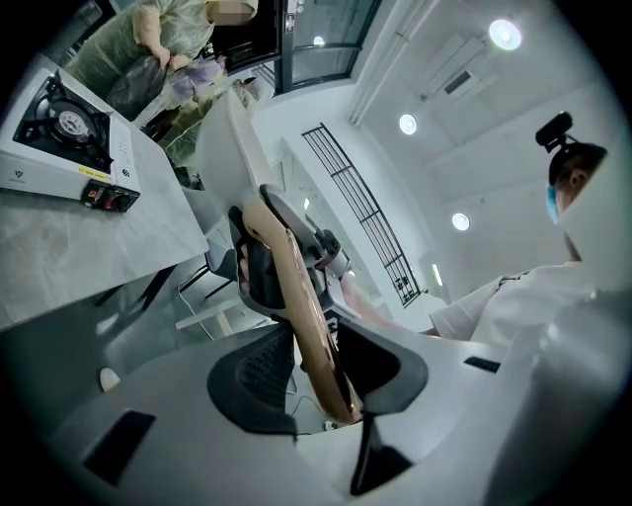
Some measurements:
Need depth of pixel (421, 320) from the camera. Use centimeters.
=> 408cm
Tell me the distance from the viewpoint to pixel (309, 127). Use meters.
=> 3.51m
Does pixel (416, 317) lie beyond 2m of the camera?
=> Yep
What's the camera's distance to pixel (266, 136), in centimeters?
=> 302cm
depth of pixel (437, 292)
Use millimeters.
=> 4728mm
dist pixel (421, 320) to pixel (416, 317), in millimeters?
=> 247mm
